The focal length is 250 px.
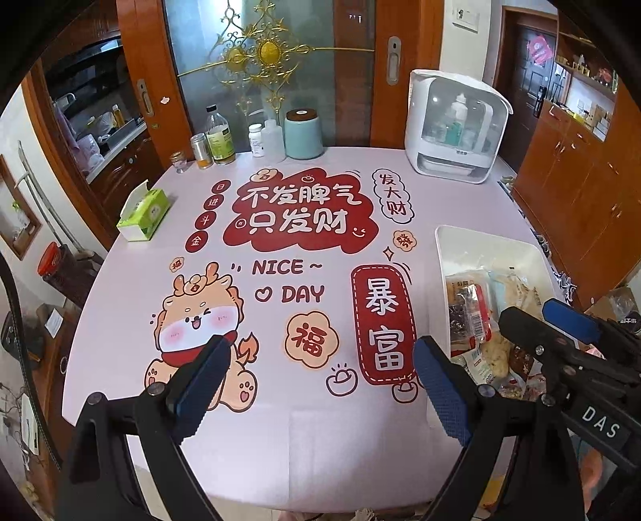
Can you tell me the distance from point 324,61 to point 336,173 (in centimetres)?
36.2

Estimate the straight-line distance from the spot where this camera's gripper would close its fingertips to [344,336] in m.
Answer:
0.245

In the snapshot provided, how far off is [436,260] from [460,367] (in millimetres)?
306

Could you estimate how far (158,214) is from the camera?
531mm

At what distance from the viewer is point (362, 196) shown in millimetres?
555

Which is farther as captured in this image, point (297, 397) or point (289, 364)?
point (289, 364)

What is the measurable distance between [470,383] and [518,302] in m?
0.329

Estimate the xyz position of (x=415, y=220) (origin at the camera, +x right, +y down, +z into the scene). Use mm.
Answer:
(213, -112, 505)

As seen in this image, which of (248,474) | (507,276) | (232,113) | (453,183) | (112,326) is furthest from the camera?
(232,113)

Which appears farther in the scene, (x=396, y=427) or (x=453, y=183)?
(x=453, y=183)

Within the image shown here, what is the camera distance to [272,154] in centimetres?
65.0

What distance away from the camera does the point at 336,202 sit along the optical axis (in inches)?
21.42

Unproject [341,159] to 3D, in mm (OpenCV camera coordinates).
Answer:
(65, -326, 663)

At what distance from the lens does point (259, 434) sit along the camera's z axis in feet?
0.914

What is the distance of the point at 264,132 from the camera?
596mm

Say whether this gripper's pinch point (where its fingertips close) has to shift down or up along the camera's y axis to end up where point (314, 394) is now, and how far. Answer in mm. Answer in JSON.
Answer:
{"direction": "down", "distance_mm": 136}

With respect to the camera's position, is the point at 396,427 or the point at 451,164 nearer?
the point at 396,427

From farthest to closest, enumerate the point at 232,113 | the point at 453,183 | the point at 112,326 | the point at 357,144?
the point at 357,144 > the point at 232,113 > the point at 453,183 > the point at 112,326

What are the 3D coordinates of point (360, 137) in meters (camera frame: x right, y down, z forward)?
(0.140, -0.446, 0.728)

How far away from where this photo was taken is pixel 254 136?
2.072 ft

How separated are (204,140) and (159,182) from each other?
228mm

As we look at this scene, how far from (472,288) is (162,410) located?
0.382 metres

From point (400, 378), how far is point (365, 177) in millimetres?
489

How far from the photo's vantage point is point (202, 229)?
1.691 ft

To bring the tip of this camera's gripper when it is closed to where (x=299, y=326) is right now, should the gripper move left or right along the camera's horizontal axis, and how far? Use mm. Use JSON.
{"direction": "left", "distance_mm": 30}

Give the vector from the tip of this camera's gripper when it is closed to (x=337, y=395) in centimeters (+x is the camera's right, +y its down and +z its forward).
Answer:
(2.6, 13.7, 18.1)

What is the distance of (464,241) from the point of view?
383 millimetres
